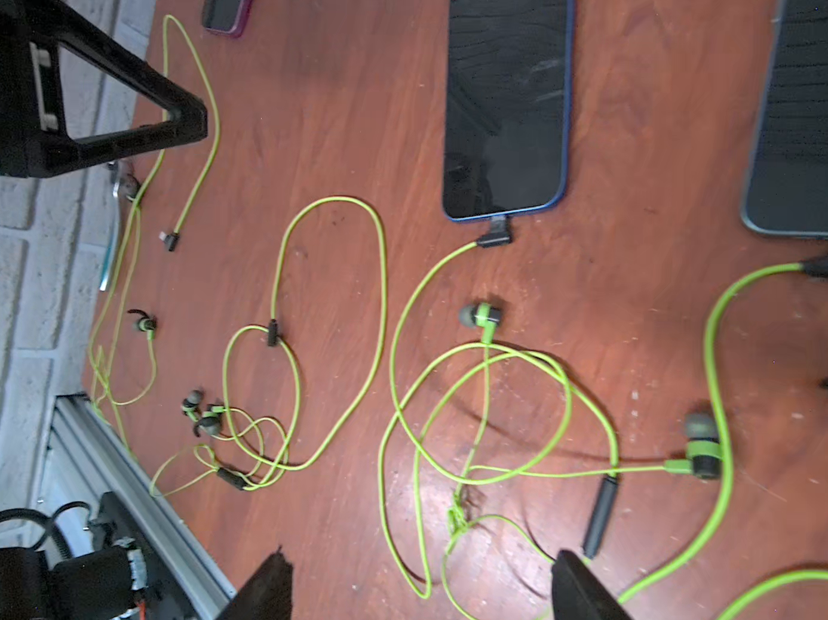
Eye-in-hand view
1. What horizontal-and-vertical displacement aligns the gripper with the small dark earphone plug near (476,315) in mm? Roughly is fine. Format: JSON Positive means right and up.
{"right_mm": 27, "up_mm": 6}
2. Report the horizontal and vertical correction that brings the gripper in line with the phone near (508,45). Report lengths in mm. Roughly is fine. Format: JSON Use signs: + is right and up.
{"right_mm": 44, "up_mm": 127}
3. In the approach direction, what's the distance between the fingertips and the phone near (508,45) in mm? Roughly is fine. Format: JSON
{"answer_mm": 198}
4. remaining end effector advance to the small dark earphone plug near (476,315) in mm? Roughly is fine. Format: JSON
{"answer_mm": 138}
